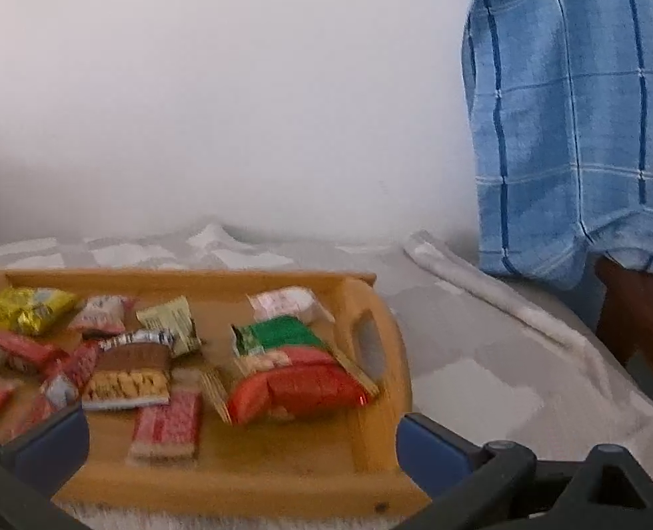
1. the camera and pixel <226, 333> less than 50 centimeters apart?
yes
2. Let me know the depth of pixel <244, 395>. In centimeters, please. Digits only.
24.6
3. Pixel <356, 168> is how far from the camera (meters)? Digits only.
0.643
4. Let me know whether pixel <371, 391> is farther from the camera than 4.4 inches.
yes
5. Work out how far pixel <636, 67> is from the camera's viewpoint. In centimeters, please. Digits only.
42.6
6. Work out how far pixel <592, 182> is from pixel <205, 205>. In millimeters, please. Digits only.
497
